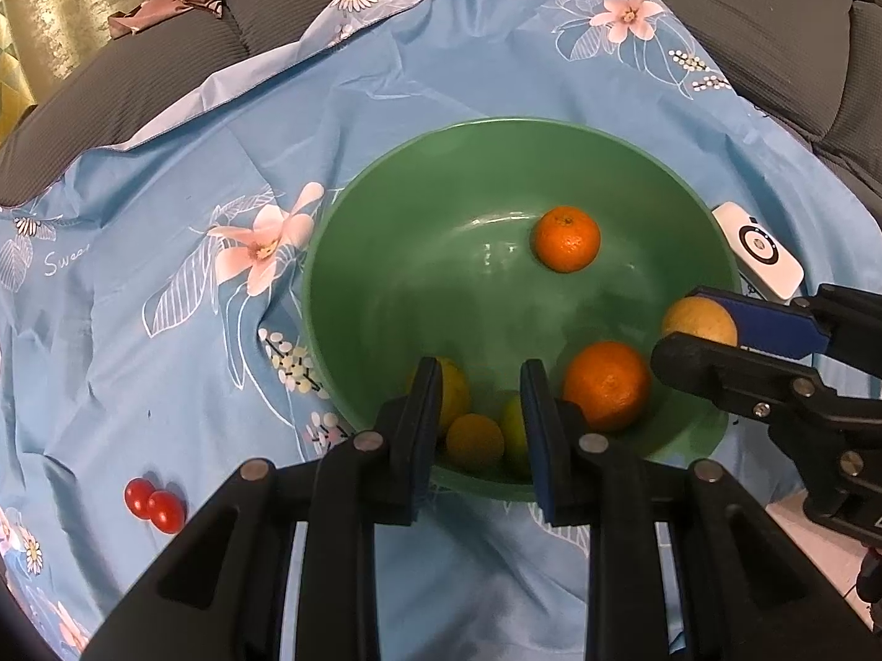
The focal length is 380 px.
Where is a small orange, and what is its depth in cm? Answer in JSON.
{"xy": [565, 239], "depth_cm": 22.4}
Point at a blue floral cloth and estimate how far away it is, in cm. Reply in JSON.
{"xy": [421, 74], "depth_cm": 41.0}
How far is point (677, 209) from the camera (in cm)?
19.2
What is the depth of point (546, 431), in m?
0.08
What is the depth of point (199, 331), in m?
0.21
